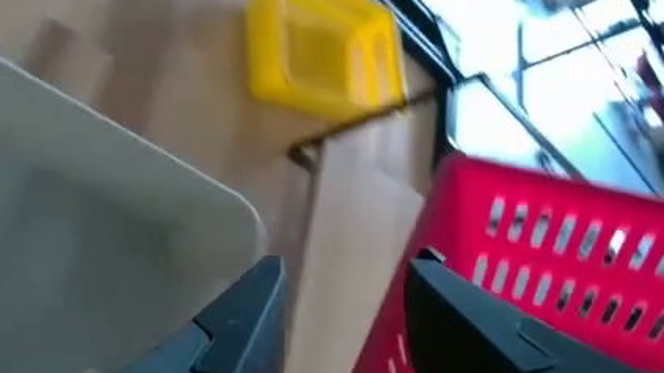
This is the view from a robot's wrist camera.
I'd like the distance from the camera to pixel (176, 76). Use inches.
14.5 inches.
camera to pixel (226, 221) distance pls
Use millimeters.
297 millimeters.
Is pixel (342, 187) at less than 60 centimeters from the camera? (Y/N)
Y.
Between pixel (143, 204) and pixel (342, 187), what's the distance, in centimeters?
17.0 centimeters.
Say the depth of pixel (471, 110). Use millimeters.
684 millimeters.
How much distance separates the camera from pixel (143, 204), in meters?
0.313 meters.
